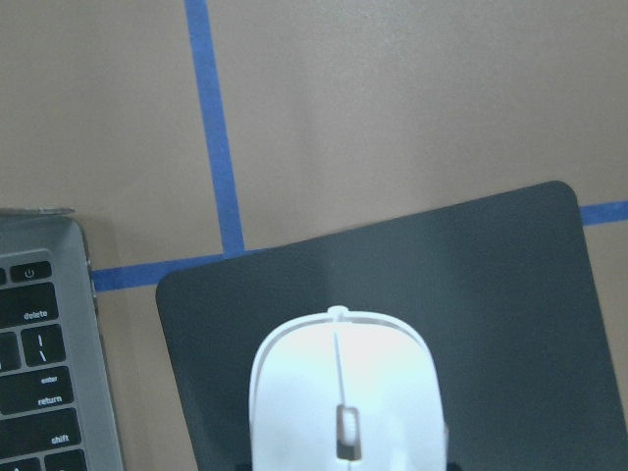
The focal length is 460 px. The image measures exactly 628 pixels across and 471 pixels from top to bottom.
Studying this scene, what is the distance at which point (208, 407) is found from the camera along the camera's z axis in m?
0.212

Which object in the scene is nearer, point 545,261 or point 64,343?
point 64,343

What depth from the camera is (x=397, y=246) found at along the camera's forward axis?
0.219 meters

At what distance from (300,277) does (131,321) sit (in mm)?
80

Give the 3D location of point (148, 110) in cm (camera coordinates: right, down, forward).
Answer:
(-7.6, -5.8, 20.9)

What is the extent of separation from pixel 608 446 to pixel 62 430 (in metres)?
0.263

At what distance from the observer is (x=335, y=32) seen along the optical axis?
21.6 cm

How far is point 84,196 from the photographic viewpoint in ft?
0.680

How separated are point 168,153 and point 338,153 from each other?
79mm

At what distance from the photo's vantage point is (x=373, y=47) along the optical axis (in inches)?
8.58

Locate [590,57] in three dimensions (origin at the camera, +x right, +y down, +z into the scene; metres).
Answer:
(0.139, -0.091, 0.228)

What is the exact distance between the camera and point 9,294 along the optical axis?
0.197m

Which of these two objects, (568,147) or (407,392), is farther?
(568,147)

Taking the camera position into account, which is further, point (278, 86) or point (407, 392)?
point (278, 86)

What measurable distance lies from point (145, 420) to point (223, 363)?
0.044 m

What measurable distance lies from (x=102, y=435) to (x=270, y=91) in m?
0.173

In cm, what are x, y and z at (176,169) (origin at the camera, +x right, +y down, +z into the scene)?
(-6.4, -3.2, 21.1)

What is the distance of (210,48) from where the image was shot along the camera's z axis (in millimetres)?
211

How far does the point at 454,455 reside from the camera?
0.730 ft

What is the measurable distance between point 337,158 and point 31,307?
15.1 centimetres

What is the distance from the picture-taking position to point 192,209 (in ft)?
0.694
